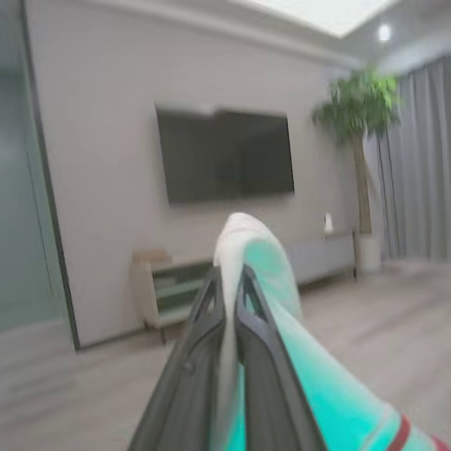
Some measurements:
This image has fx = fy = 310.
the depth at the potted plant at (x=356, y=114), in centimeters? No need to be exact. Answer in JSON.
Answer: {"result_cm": 284}
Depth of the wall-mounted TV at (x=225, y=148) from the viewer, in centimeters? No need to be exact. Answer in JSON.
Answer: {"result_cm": 240}
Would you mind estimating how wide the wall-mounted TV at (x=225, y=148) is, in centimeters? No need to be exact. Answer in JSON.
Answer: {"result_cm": 69}
